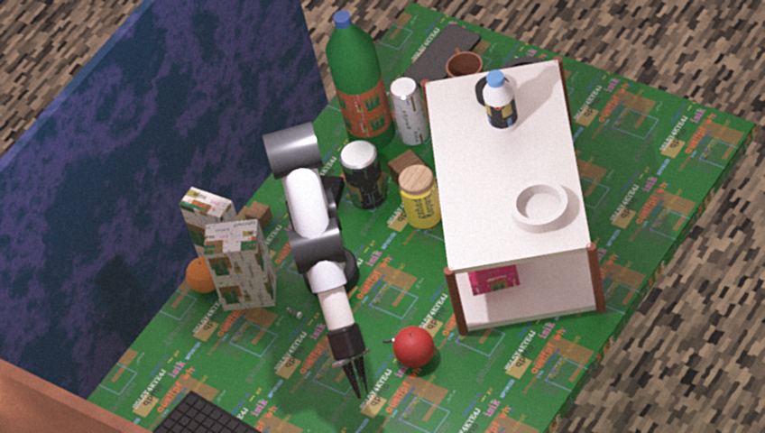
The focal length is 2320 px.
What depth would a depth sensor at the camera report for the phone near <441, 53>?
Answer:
about 14.3 feet
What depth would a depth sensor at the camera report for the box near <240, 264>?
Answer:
about 13.0 feet
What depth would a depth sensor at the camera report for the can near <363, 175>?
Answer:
about 13.4 feet
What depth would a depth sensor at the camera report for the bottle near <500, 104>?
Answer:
about 12.9 feet
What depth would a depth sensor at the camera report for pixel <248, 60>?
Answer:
about 15.2 feet
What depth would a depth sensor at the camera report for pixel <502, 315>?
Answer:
about 13.0 feet
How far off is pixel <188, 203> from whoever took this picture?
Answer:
about 13.2 feet
